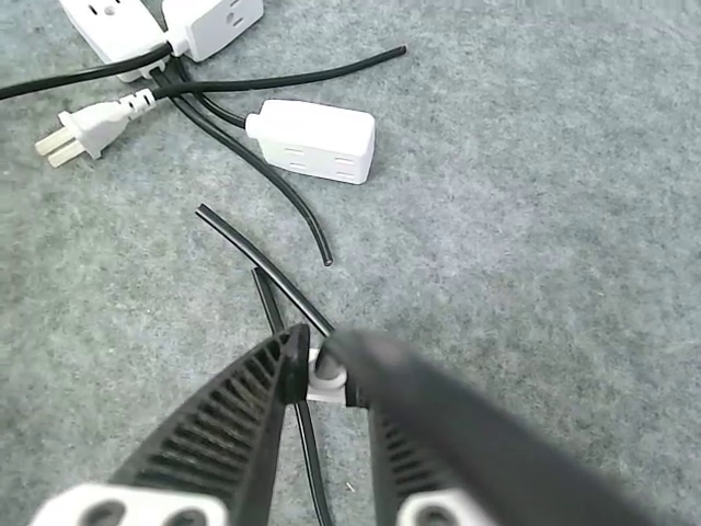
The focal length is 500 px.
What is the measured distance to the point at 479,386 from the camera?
0.669 feet

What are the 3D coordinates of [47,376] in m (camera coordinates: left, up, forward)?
(0.122, -0.048, 0.203)

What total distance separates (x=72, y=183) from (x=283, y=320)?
121 mm

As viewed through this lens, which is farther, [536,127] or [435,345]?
[536,127]

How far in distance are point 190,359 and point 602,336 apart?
17.4cm

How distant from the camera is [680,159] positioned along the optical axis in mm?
250

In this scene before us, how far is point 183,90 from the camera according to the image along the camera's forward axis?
243mm

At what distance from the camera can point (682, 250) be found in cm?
23.0

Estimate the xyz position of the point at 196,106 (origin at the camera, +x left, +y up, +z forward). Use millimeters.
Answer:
(74, 75, 247)

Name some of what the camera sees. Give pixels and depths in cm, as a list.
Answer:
- small white plug (326,376): 12.6 cm
- socket block (312,141): 21.4 cm
- loose plug (89,130): 22.3 cm

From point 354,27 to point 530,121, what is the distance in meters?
0.107

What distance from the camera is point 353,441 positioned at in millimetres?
195

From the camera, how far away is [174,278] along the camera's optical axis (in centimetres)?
21.8

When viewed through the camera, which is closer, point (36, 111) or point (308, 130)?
point (308, 130)

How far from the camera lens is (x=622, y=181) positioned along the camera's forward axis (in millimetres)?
243

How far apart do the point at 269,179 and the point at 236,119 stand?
3.4 cm

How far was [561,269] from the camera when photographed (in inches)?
8.77
